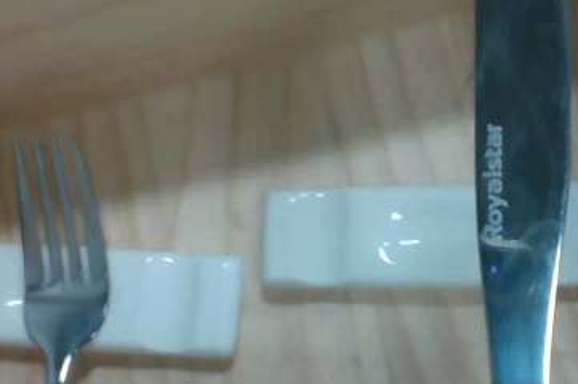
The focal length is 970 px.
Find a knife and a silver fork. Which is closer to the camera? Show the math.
Knife: pixel (519, 208), depth: about 17.2 cm
Silver fork: pixel (56, 272), depth: about 31.7 cm
Compare the depths: 17.2 < 31.7
Closer to the camera: knife
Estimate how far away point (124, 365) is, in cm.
32.3
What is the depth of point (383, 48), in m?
0.335
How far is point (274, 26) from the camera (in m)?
0.319
